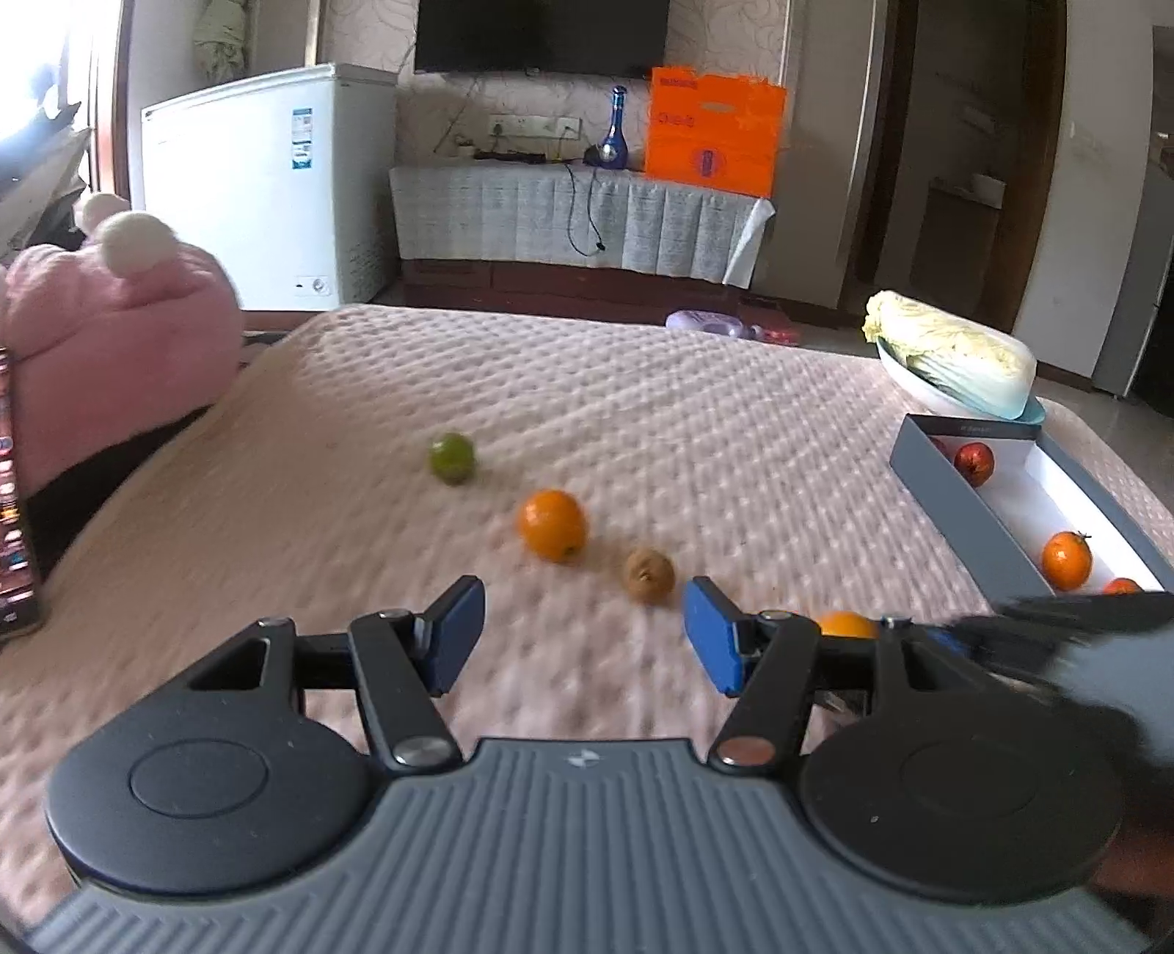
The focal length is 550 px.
Tell me how wide the brown kiwi is. (Unit: centimetres) Answer in JSON. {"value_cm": 2.3}
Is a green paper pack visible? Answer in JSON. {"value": false}
How much distance separates the camera from the bowl located at (922, 390)? (Unit: centimetres) Answer in JSON. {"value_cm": 41.9}
